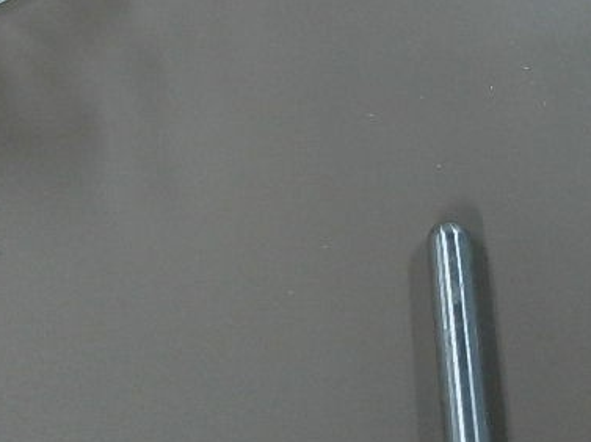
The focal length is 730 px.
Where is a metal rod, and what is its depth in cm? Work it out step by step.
Pixel: (461, 358)
Opposite edges: (439, 364), (481, 360)
Apparent size = sqrt((481 - 439)**2 + (364 - 360)**2) = 42 px
Real size ~ 2.2 cm
Depth = focal length * real size / apparent size = 730 * 2.2 / 42 = 38.2 cm
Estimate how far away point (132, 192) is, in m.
0.398
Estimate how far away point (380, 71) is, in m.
0.429
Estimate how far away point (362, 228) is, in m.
0.404
